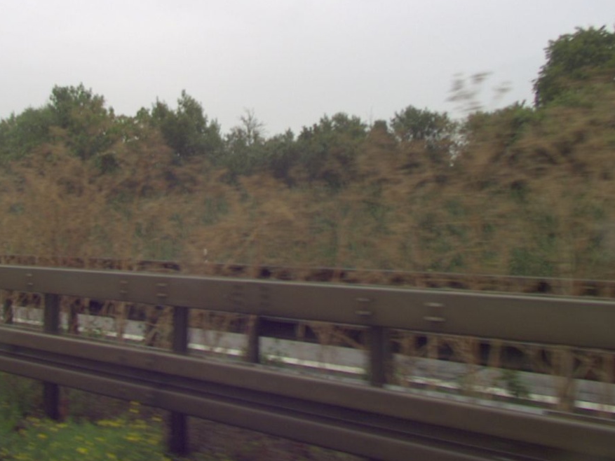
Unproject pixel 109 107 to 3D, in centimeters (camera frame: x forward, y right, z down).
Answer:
(4777, -1395, -847)

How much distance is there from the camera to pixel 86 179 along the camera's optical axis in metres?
43.4

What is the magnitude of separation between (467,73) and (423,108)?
28347 mm

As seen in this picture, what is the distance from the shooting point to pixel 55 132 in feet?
154

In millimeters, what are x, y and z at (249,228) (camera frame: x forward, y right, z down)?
(5311, -445, -13)

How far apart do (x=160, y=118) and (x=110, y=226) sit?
345 inches

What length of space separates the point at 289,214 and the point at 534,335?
2.52 m

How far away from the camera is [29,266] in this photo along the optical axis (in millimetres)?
8118

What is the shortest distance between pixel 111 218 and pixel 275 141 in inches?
429

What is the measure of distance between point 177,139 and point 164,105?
4733 mm

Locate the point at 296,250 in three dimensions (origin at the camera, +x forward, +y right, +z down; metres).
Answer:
(5.39, -0.10, 0.15)

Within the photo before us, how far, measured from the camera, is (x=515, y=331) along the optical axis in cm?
302

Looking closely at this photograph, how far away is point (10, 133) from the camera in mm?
48488

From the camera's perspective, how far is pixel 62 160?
147 feet

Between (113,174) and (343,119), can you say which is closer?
(343,119)

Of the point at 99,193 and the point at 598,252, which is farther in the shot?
the point at 99,193

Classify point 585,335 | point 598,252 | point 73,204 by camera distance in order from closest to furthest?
1. point 585,335
2. point 598,252
3. point 73,204

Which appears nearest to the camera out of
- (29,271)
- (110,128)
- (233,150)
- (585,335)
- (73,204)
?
(585,335)

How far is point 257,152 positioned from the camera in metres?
36.0

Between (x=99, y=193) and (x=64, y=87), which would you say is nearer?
(x=99, y=193)

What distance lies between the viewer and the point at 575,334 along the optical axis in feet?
9.55

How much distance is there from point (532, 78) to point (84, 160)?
28577 millimetres

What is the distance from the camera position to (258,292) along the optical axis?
367 centimetres
